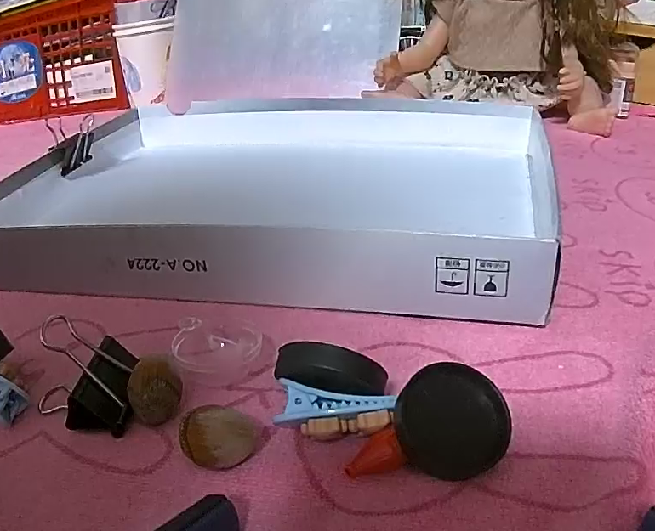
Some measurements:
The spot at x=606, y=12 and the spot at x=31, y=474 differ in depth, and the closer of them is the spot at x=31, y=474.
The distance from the camera to the spot at x=640, y=438 comes out to 6.7in.
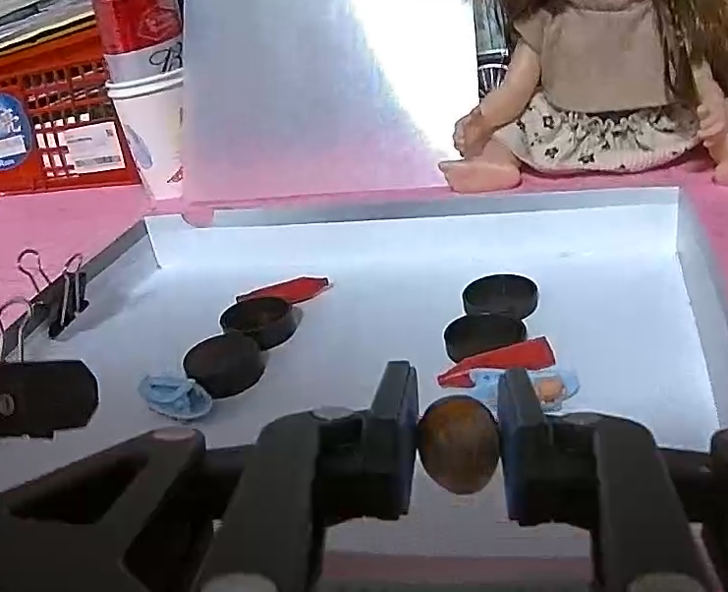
The spot at x=387, y=194 and the spot at x=682, y=557 differ in depth, and the closer of them is the spot at x=682, y=557.
The distance from the camera to the spot at x=628, y=559 comes out to 2.5in.
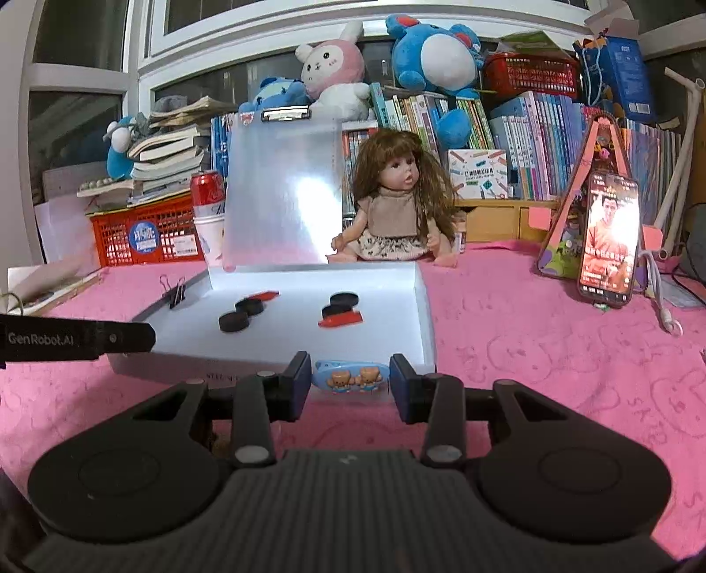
The spot at x=189, y=500 and the spot at x=432, y=62 differ in depth, and the closer of them is the spot at x=189, y=500.
The distance from the camera to the spot at x=458, y=152 comes out to 22.2in.
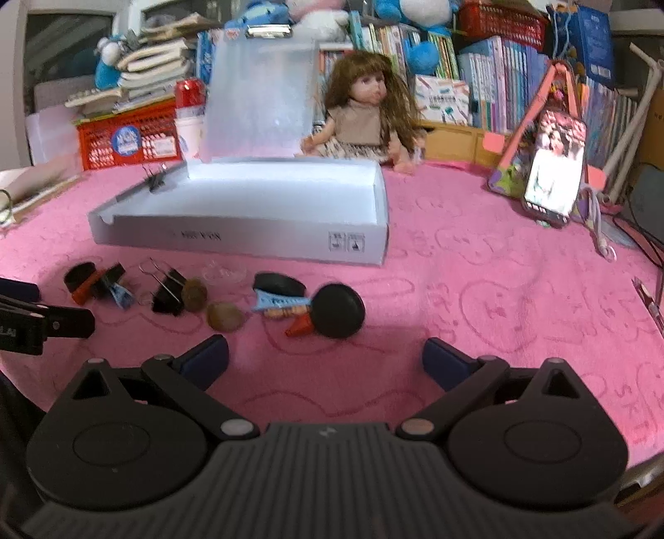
The spot at x=483, y=475 and the spot at x=437, y=379 differ in depth, and the closer of them is the spot at x=483, y=475.
The distance from the camera to the spot at x=441, y=11 comes out to 19.6in.
